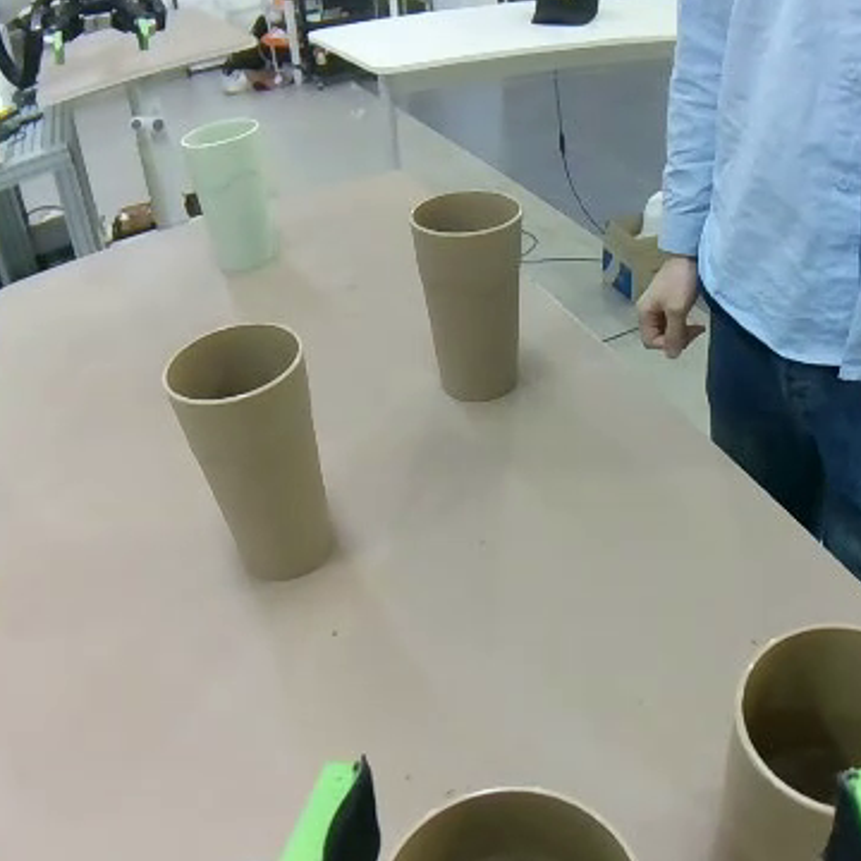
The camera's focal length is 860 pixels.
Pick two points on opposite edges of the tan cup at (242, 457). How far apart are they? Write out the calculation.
Real size ≈ 7.4 cm
Endpoints: (203, 471), (315, 434)
Size in pixels = √((315 − 203)² + (471 − 434)²) = 118 px
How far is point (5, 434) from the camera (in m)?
0.718
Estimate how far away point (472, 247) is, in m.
0.612
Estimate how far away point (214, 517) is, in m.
0.627
